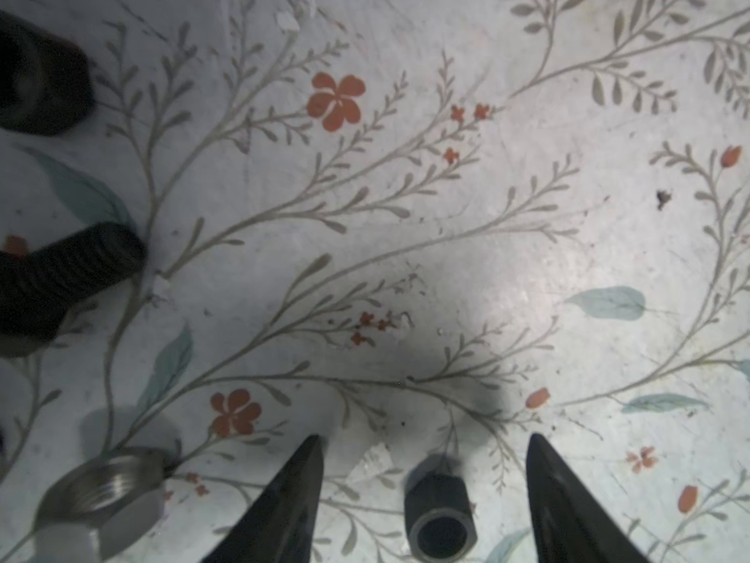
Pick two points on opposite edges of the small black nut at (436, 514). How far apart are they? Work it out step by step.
Real span ≈ 2.1 cm
Edges: (404, 521), (471, 508)
Span in the image = √((471 - 404)² + (521 - 508)²) = 68 px
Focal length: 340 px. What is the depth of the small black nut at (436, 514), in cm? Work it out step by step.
Depth = focal length · real span / span in the image = 340 · 2.1 / 68 = 10.5 cm
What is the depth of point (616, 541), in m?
0.060
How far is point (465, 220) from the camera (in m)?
0.095
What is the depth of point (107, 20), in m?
0.078
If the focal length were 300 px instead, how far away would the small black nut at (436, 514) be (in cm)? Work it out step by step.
Depth = focal length · real span / span in the image = 300 · 2.1 / 68 = 9.3 cm
